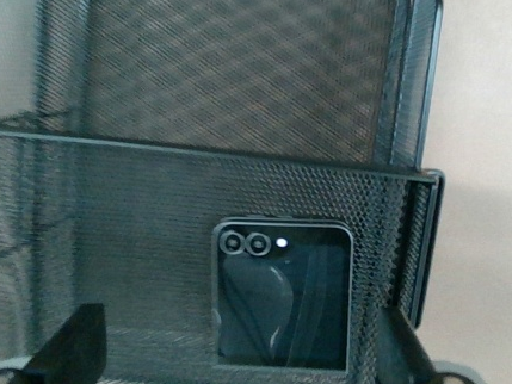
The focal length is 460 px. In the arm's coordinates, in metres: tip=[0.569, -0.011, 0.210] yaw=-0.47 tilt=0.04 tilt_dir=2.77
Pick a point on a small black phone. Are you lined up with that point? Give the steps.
Small black phone: at (284, 293)
Going straight down, the gripper lands at: (259, 249)
Gap right in the image ≈ 0.014 m
Gap up in the image ≈ -0.025 m
Image right, in the arm's axes = (cos(yaw), sin(yaw)) = (cos(-0.47), sin(-0.47)) = (0.892, -0.453)
Image up, in the arm's axes = (-sin(yaw), cos(yaw)) = (0.453, 0.892)
Move = gap right × image right + gap up × image up = 0.014 × (0.892, -0.453) + (-0.025) × (0.453, 0.892) = (0.001, -0.029) m
New position = tip + move = (0.569, -0.011) + (0.001, -0.029) = (0.570, -0.040) m
Length of the move = √(0.001² + (-0.029)²) = 0.029 m
Lined up (within 0.02 m)? 0.029 ≥ 0.02, so no
